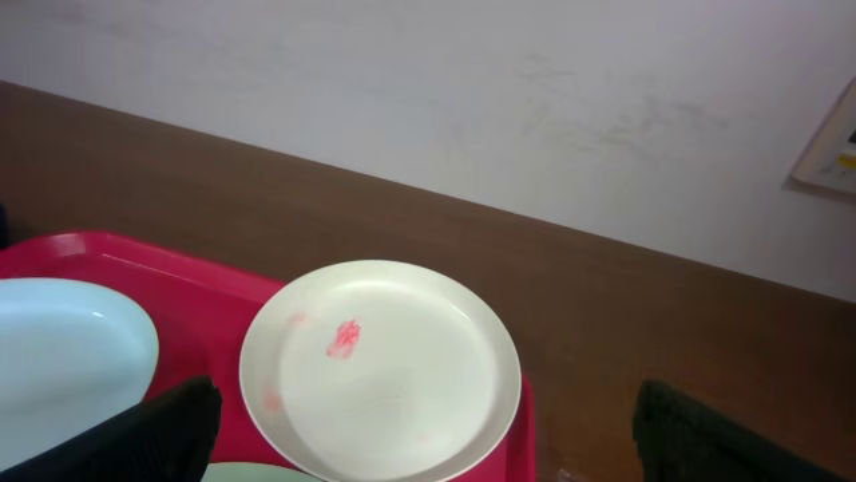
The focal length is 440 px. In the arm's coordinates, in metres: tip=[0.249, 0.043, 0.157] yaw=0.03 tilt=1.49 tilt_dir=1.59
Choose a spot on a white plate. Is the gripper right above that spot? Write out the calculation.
White plate: pixel (381, 368)
Going straight down, the gripper lands: below the image
Error right in the image ≈ -0.002 m
Error up in the image ≈ 0.158 m
Image right, in the arm's axes = (cos(yaw), sin(yaw)) = (cos(0.03), sin(0.03)) = (1.000, 0.030)
Image up, in the arm's axes = (-sin(yaw), cos(yaw)) = (-0.030, 1.000)
Move = error right × image right + error up × image up = -0.002 × (1.000, 0.030) + 0.158 × (-0.030, 1.000) = (-0.007, 0.158) m
New position = tip + move = (0.249, 0.043) + (-0.007, 0.158) = (0.242, 0.201) m
Length of the move = √((-0.007)² + 0.158²) = 0.158 m
Lined up (within 0.02 m)? 0.158 ≥ 0.02, so no
